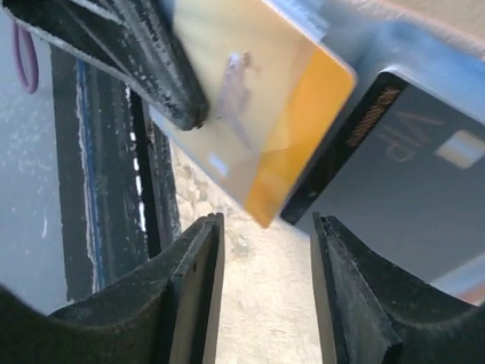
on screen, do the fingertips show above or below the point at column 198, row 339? above
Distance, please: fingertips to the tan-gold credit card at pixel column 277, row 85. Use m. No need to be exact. 0.05 m
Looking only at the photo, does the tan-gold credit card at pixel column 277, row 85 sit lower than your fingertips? no
